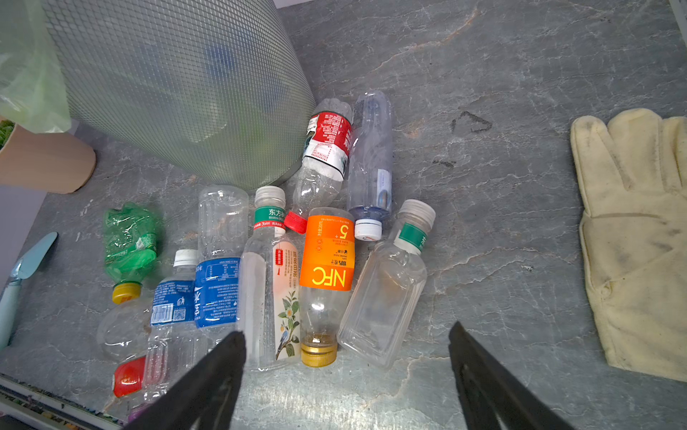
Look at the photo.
Would cropping away the left half of the photo leave the part of the bin at pixel (179,93) in it?
Answer: No.
If this photo were flipped top-to-bottom, on which side would the bin at pixel (179,93) appear, left or right?
Answer: Left.
If the pale work glove switched sides relative to the gripper, would it end up on the camera's left?
Answer: Yes.
